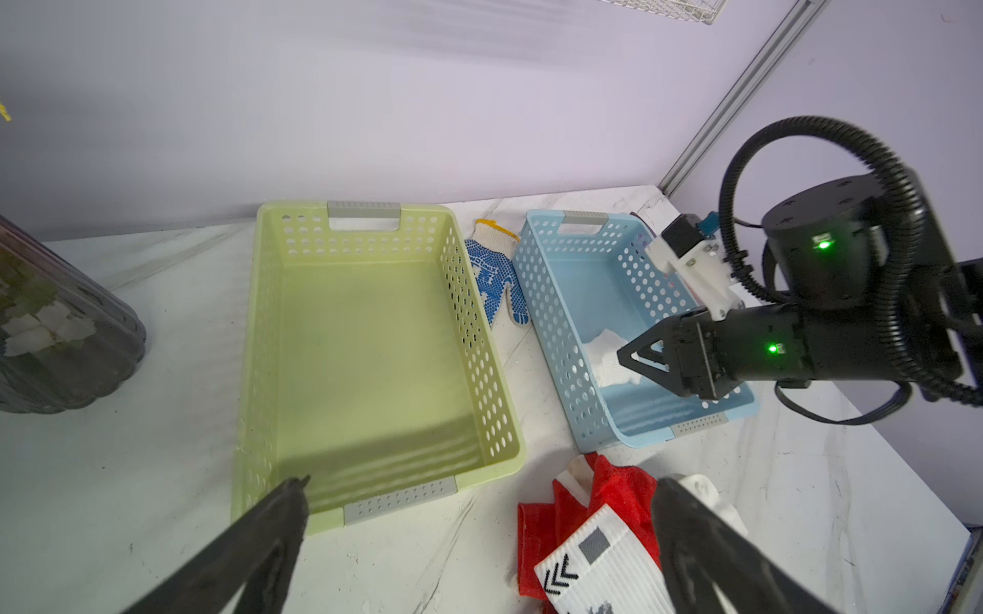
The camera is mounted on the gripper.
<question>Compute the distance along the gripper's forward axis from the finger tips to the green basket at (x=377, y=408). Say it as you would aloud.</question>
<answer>Twenty-one centimetres.</answer>
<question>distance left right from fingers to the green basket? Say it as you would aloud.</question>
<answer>Left eleven centimetres.</answer>
